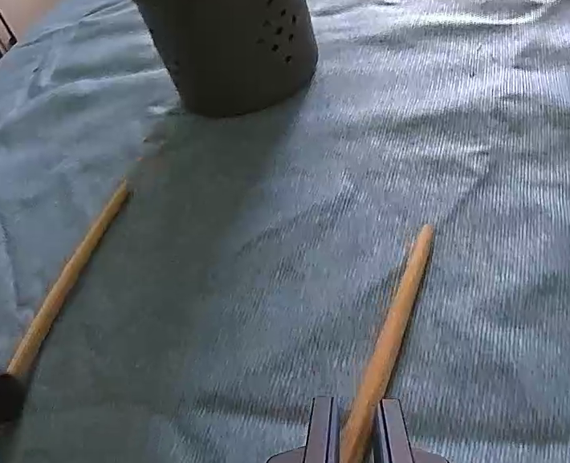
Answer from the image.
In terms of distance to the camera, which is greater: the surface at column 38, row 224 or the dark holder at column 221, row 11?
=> The surface at column 38, row 224.
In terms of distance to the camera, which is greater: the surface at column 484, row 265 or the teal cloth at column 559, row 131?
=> The teal cloth at column 559, row 131.
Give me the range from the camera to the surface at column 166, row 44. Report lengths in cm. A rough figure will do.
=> 21 centimetres.
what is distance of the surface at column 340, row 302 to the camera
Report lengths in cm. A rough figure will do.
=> 15 centimetres.
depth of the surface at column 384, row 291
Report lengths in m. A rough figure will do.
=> 0.15 metres.
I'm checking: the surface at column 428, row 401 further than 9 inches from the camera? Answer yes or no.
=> No.
